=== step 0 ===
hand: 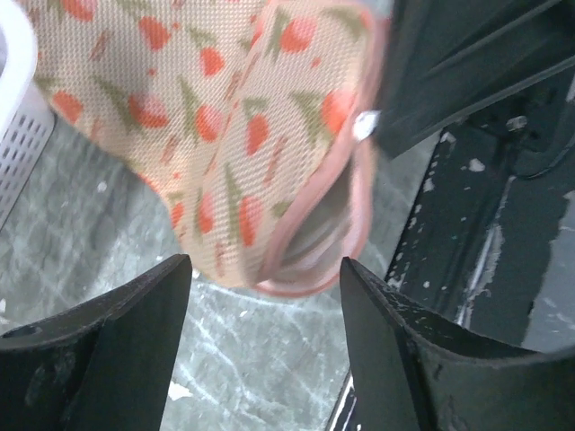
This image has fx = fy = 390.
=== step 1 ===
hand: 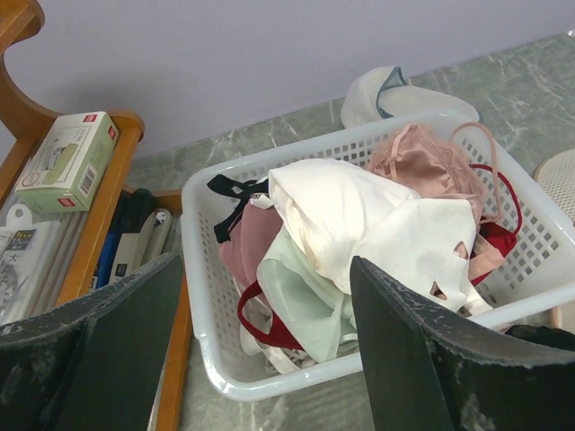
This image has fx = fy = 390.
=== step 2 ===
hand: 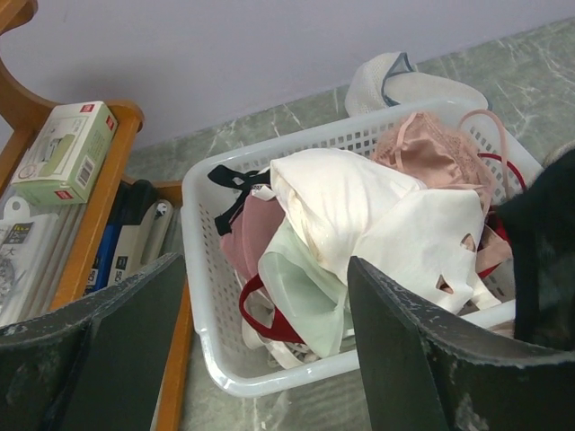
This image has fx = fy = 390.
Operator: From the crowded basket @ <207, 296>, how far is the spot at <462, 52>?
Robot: 0.626 meters
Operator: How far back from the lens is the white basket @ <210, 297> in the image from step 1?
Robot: 0.355 meters
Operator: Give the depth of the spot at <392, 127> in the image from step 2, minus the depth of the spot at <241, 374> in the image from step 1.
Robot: 0.124 meters
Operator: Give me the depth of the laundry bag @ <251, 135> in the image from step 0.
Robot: 0.197 meters
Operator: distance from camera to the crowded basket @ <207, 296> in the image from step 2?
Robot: 0.339 meters
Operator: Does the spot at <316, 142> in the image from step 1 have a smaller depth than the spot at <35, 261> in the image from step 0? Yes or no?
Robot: no
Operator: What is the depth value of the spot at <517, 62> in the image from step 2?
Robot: 0.651 meters
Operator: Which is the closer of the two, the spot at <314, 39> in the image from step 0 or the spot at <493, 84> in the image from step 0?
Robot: the spot at <493, 84> in the image from step 0
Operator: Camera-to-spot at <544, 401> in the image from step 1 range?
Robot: 0.045 meters
